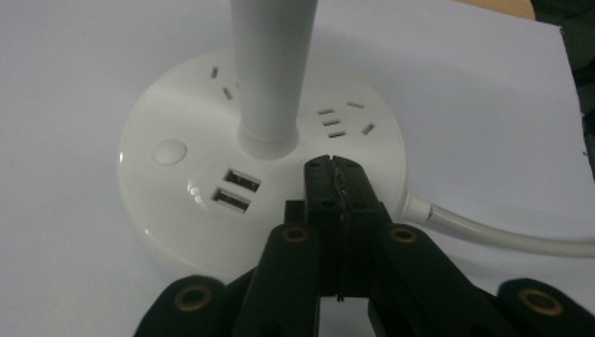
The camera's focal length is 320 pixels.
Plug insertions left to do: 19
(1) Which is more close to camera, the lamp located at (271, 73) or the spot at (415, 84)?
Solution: lamp located at (271, 73)
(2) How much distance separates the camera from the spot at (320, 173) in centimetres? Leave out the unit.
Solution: 9.7
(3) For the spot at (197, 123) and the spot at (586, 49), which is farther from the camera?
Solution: spot at (586, 49)
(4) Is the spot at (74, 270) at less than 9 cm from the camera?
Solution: No.
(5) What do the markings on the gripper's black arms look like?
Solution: They are brass-coloured rings around dark centres.
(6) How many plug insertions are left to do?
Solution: 19 plug insertions.
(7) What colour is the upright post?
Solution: White.
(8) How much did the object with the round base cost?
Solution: The photo doesn't show a price, so I can't tell what it cost.
